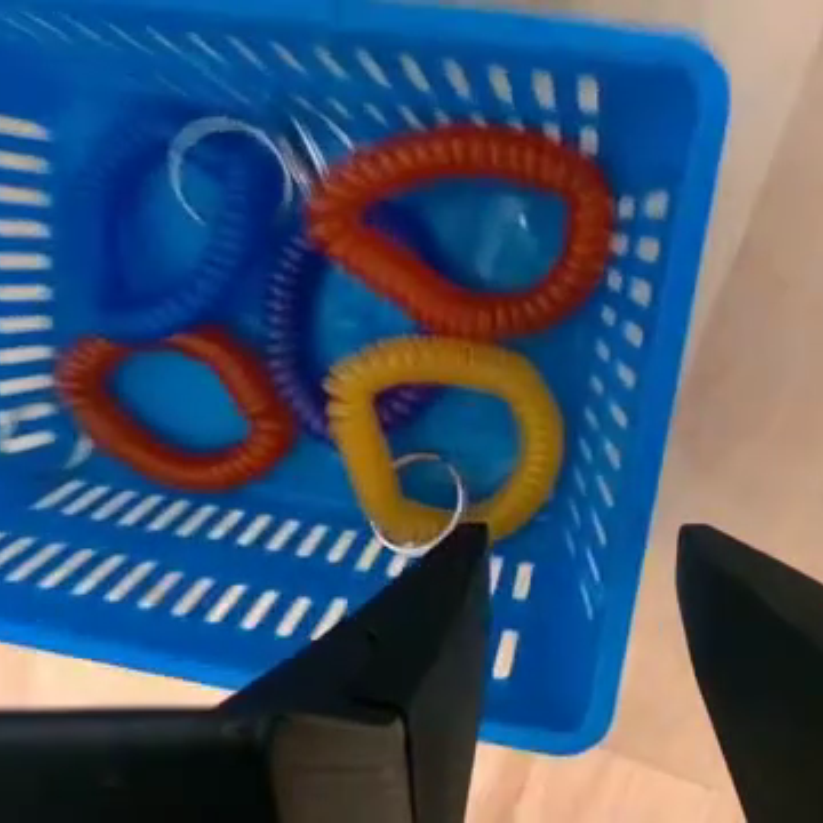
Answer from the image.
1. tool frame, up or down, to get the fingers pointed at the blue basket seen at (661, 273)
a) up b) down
a
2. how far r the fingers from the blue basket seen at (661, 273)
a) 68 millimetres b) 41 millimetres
b
